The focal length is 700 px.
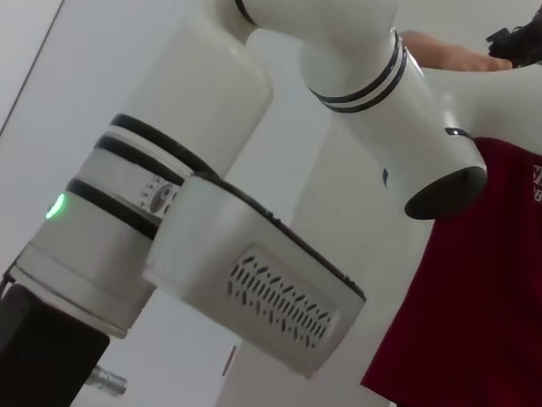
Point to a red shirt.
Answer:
(529,302)

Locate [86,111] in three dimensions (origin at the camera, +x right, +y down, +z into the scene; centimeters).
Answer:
(-24.5, -12.2, 93.4)

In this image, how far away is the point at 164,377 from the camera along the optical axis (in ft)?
2.963

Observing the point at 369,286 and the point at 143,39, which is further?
the point at 369,286

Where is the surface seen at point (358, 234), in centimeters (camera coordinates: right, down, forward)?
(23.8, 8.3, 190.8)

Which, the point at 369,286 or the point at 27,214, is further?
the point at 369,286

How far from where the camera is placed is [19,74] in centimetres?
91.2

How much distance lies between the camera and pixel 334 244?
1.906 m

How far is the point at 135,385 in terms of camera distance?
0.899m

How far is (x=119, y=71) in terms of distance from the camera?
942 mm

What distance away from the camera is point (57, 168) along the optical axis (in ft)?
3.034

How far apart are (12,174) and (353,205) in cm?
114.3

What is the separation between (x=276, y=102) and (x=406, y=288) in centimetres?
107.6

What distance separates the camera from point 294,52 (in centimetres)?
95.7

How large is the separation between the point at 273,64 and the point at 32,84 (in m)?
0.320

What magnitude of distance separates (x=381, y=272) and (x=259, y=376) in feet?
1.409

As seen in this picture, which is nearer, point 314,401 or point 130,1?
point 130,1

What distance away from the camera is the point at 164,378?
2.962 feet
